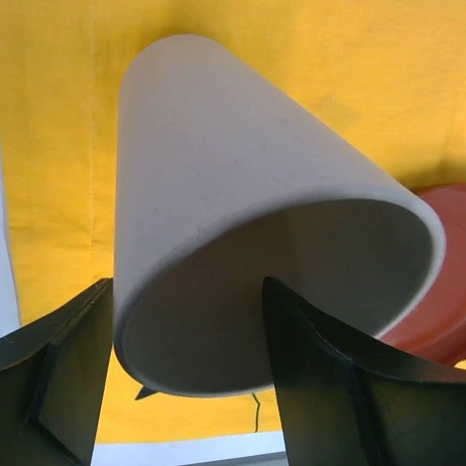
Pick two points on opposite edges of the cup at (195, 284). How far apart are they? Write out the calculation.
Real size ~ 9.0 cm
Endpoints: (128, 372), (321, 123)
Size in the image = sqrt((321 - 128)**2 + (372 - 123)**2) = 315 px
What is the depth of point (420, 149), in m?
0.23
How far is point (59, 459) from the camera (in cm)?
8.7
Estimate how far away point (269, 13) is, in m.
0.18
